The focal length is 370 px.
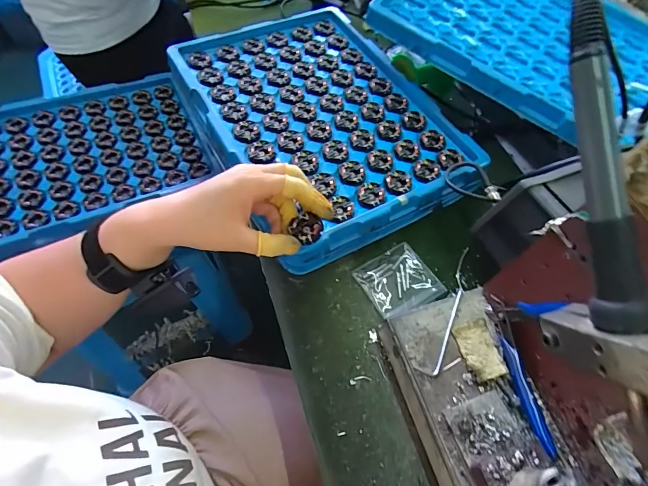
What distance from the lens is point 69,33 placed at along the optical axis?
781mm

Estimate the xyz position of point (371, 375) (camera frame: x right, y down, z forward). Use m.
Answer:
(0.046, 0.127, 0.359)

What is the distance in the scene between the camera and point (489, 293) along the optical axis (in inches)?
13.41

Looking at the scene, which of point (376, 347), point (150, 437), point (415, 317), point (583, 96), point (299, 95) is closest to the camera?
point (583, 96)

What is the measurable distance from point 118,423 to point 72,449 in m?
0.03

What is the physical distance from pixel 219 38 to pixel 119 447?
1.650 feet

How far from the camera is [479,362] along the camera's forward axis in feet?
1.02

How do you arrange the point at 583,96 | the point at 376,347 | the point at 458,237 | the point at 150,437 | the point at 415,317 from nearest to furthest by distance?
1. the point at 583,96
2. the point at 150,437
3. the point at 415,317
4. the point at 376,347
5. the point at 458,237

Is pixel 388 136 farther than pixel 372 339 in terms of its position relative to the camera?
Yes

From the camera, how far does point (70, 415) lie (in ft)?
0.79

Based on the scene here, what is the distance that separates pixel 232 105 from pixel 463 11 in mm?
330

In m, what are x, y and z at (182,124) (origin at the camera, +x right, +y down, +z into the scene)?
(-0.239, -0.202, 0.644)

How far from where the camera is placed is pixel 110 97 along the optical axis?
0.67 m

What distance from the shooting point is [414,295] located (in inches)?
15.70

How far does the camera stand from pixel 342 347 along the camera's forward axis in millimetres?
372

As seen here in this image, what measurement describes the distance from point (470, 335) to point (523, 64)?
0.36 metres

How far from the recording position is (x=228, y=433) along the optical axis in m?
0.46

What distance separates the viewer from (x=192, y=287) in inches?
14.14

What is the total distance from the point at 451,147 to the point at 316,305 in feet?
0.83

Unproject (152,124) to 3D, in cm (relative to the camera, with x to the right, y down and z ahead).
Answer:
(-29.0, -20.2, 64.6)

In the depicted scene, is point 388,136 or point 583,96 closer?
point 583,96

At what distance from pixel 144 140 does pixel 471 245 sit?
0.54 metres

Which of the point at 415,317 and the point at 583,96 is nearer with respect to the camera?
the point at 583,96
